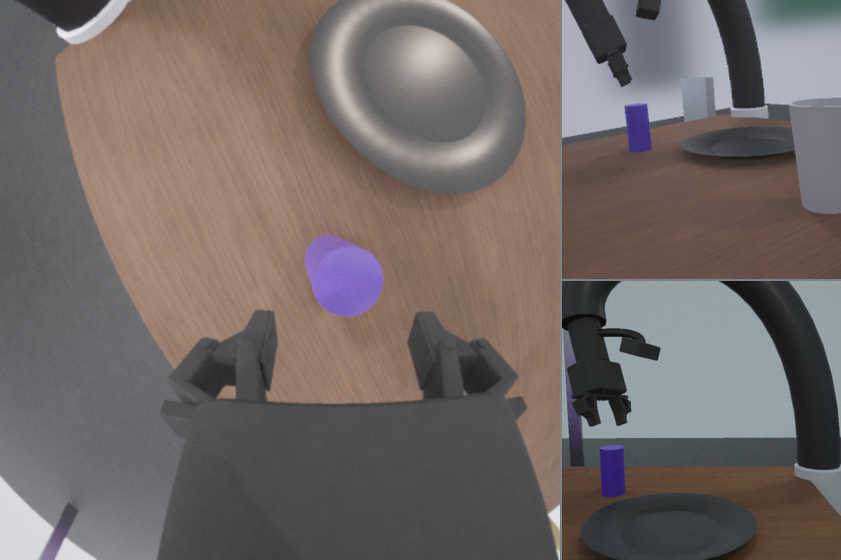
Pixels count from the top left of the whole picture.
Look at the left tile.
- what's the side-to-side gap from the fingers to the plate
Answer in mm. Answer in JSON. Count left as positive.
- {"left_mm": -73}
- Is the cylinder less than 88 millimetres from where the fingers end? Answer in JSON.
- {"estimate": true}
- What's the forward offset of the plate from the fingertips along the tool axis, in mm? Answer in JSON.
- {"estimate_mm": 167}
